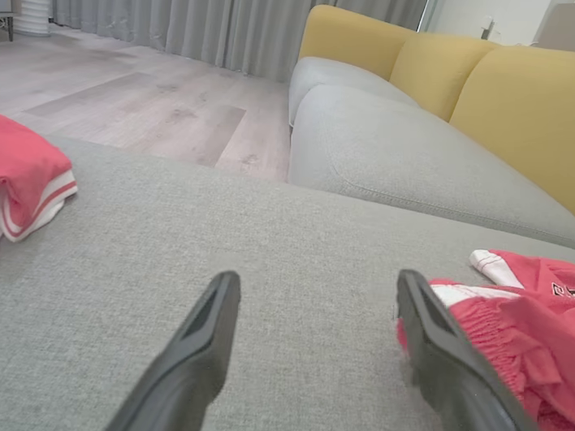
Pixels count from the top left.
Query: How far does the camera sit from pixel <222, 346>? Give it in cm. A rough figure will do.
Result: Its depth is about 9 centimeters.
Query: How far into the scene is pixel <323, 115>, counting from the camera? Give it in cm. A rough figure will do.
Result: Maybe 108 centimeters.
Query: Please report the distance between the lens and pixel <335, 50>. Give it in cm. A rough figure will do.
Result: That's 278 centimeters.
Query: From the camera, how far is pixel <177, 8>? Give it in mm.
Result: About 3479 millimeters.
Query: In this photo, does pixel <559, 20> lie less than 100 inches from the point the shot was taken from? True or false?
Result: True.
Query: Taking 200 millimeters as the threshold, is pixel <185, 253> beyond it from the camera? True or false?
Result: True.
